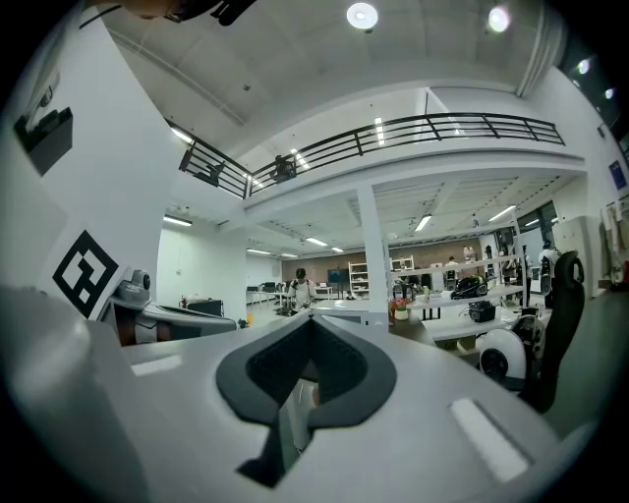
depth of the spot at pixel (354, 175)
Report lengths in metres.
Answer: 1.85 m
The spot at pixel (190, 190) is how far from the camera, in metres?
Answer: 2.13 m
please estimate depth for the spot at pixel (324, 218)
Report lengths in metres.
Answer: 3.51 m
What's the range from the camera to the spot at pixel (425, 161), in metres?
Answer: 1.43 m
Give me the depth of the spot at pixel (209, 307). Report lengths in metres.
Answer: 2.64 m
Give me the range from the camera to the spot at pixel (204, 256). Report lengths in metres.
Answer: 3.19 m
Please compute the straight-line distance between the spot at pixel (190, 190) and the spot at pixel (354, 175). Report lengths in metres.
Answer: 2.79 m
